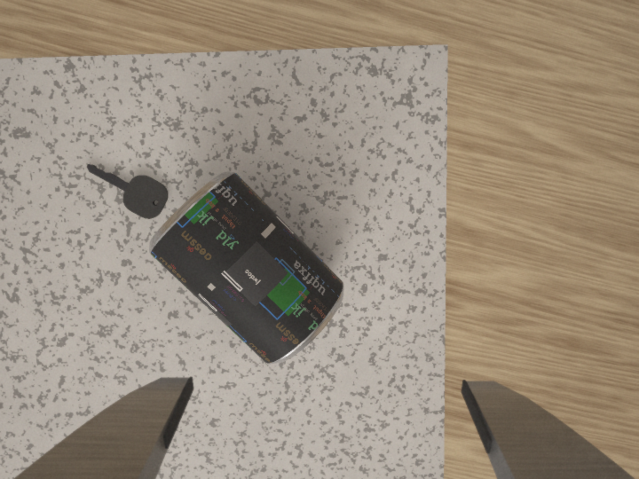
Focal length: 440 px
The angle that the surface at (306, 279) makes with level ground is 44 deg.
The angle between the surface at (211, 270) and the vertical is 78 deg.
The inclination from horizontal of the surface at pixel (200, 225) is 10 deg.
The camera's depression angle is 80 deg.
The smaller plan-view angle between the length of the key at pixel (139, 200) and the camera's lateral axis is 30 deg.
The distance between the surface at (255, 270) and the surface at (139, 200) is 11.8 cm.
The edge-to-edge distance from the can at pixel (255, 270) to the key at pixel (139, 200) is 1.8 cm.
